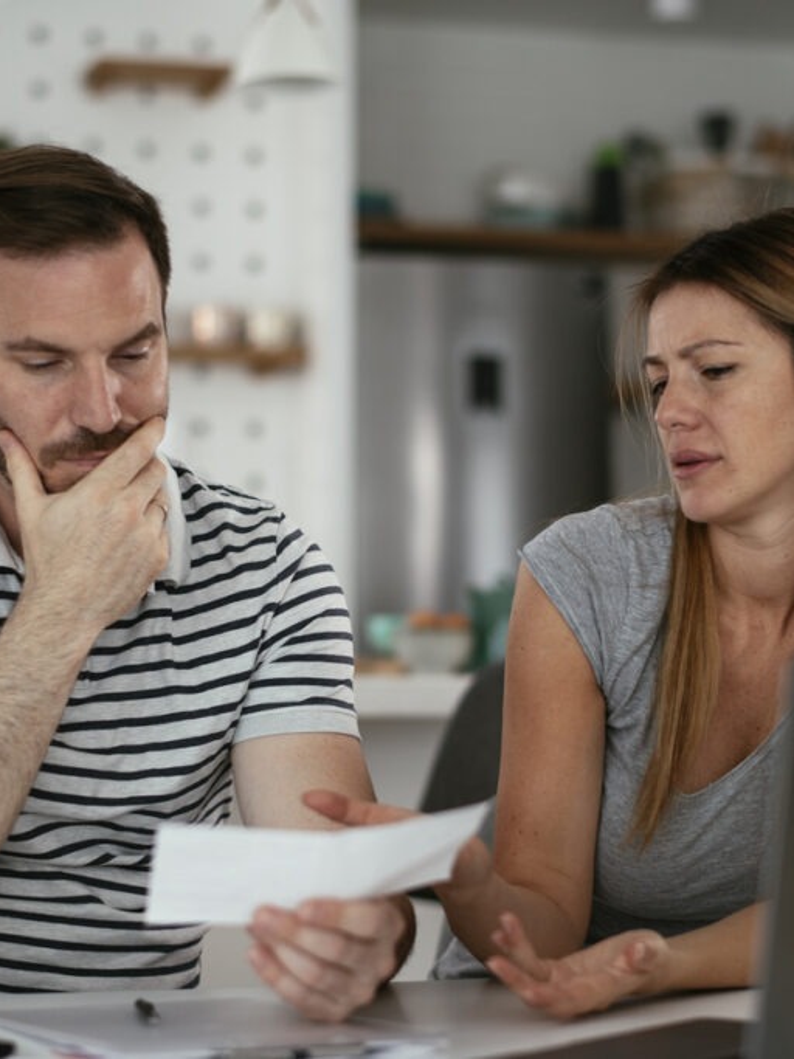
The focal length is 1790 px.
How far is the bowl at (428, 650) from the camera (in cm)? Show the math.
Opposite edges: (395, 647), (470, 649)
Actual span ≈ 13.2 cm
Span in the image = sqrt((470 - 395)^2 + (649 - 647)^2) = 75 px
Distance from the camera = focal length * actual span / span in the image = 1790 * 13.2 / 75 = 315.0 cm
